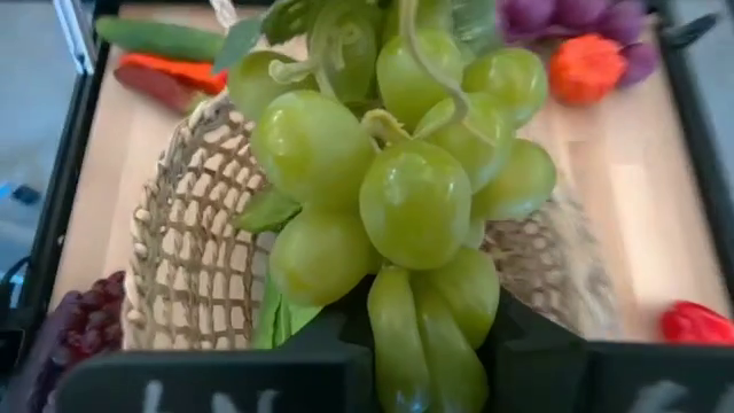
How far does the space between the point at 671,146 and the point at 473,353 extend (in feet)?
1.70

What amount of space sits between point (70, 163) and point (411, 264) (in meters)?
0.47

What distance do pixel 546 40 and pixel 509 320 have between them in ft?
1.61

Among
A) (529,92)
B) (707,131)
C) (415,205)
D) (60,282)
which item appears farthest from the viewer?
(707,131)

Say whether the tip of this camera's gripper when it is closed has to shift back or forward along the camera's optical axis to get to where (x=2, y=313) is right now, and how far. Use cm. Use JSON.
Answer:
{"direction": "forward", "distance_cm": 22.3}

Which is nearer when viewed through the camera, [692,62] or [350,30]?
[350,30]

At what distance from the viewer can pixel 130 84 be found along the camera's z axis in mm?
417

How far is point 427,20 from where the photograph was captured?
0.09m

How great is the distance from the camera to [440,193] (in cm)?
6.7

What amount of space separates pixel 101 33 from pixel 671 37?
71.0 centimetres

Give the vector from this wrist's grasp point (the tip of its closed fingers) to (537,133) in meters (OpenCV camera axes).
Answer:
(0.195, -0.104, 0.324)

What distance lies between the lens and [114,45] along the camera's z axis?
17.46 inches

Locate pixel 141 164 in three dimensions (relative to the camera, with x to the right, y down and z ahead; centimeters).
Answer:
(-24.8, -4.6, 40.7)

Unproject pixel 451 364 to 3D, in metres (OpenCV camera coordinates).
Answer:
(0.016, 0.030, 0.068)

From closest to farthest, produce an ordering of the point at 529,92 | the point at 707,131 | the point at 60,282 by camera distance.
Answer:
the point at 529,92 < the point at 60,282 < the point at 707,131

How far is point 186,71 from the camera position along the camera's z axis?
0.42m

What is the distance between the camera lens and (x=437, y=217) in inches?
2.64

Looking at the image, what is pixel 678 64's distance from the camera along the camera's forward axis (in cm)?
45.8

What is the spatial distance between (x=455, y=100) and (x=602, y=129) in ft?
1.49

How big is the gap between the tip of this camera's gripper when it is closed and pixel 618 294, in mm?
384

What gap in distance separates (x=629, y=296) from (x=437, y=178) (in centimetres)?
42.5

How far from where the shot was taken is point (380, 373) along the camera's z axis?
0.07m

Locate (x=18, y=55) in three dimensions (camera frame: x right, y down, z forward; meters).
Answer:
(-1.236, -0.538, 1.302)

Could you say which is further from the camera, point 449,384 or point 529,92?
point 529,92

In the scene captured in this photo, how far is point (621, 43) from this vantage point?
0.43 metres

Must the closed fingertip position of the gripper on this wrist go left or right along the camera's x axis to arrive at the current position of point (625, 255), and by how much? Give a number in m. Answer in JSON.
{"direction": "right", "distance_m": 0.275}

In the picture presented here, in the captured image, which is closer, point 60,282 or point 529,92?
point 529,92
